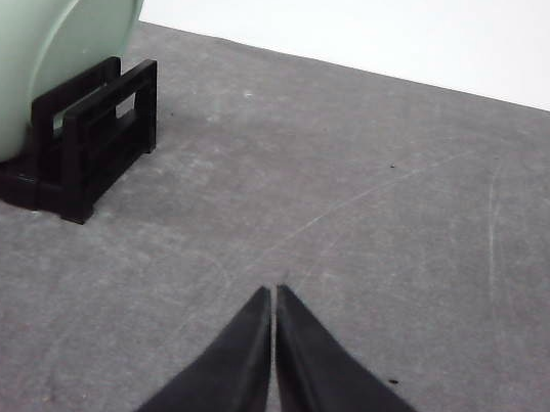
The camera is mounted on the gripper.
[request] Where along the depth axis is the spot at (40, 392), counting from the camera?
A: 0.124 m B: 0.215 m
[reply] B
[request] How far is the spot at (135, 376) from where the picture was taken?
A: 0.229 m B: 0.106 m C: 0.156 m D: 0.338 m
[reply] A
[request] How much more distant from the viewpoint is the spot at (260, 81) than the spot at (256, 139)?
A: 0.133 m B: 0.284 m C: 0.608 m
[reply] A
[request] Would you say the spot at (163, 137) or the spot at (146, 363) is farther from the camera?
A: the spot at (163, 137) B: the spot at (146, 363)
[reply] A
